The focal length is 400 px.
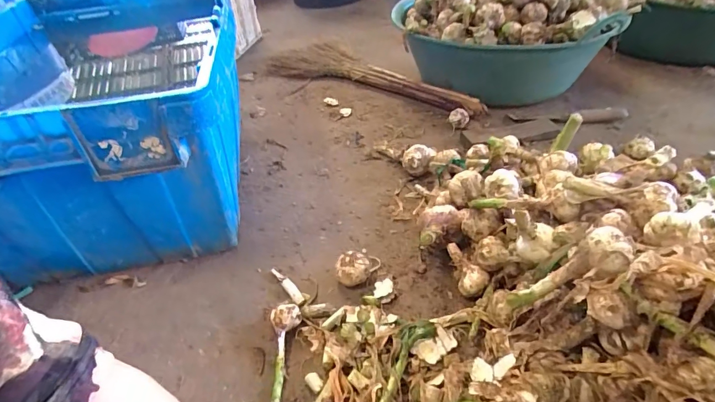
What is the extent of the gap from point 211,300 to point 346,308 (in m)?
0.206

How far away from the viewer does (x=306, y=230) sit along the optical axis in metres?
0.701

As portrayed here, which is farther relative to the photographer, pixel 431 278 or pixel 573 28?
pixel 573 28

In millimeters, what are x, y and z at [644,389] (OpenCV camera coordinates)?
(245, 161, 338)

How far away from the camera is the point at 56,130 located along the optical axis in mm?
439

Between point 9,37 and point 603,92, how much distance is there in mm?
1331

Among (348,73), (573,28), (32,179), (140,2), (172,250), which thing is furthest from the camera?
(348,73)

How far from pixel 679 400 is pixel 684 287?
9.3cm

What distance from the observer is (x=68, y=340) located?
0.241m

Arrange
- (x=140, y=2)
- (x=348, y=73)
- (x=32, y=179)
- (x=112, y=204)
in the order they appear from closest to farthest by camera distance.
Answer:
(x=32, y=179)
(x=112, y=204)
(x=140, y=2)
(x=348, y=73)

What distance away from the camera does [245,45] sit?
135.4 centimetres

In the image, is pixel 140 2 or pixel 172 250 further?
pixel 140 2

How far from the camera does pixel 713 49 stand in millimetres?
1084

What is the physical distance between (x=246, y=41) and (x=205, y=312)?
107.4cm

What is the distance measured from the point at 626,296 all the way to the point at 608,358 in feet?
0.266

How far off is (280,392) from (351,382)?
8.6cm

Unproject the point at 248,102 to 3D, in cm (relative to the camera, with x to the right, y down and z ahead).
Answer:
(-30.5, -27.5, 110.7)

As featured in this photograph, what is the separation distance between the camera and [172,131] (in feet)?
1.506

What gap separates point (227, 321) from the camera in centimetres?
56.4

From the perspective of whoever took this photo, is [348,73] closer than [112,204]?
No

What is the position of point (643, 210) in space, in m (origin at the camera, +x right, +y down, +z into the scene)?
(0.320, 0.010, 0.444)

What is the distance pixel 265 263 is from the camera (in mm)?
637

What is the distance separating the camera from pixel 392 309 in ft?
1.851
